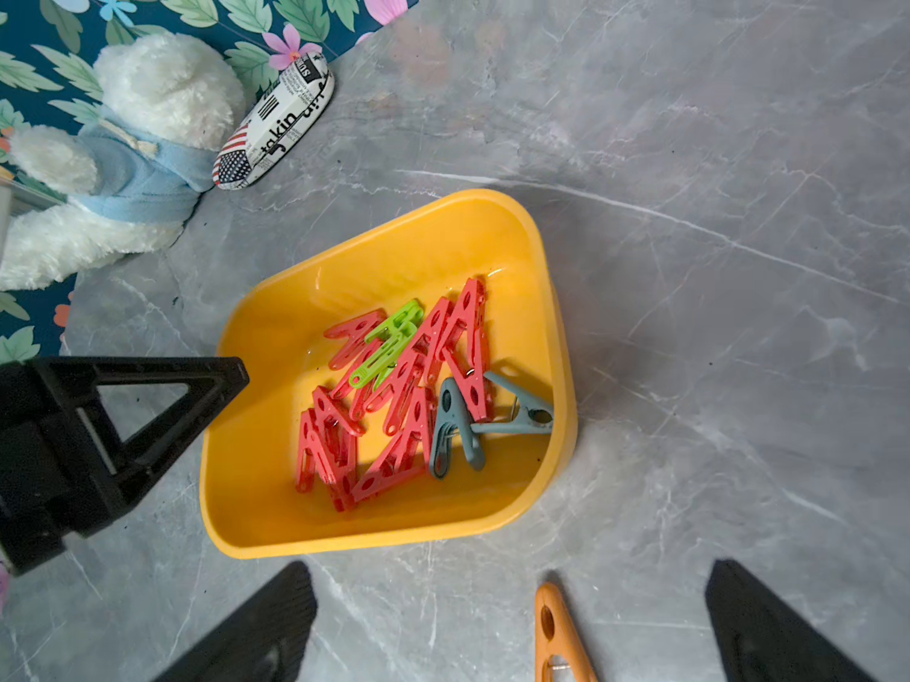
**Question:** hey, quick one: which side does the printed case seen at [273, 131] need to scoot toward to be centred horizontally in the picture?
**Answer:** right

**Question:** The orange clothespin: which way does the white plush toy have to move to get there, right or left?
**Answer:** right

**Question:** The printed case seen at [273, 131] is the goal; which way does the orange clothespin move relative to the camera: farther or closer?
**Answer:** farther

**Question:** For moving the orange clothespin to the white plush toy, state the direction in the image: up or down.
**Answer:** up

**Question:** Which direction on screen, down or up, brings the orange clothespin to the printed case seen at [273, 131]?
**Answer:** up

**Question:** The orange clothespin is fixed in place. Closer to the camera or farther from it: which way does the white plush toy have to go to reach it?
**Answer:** closer

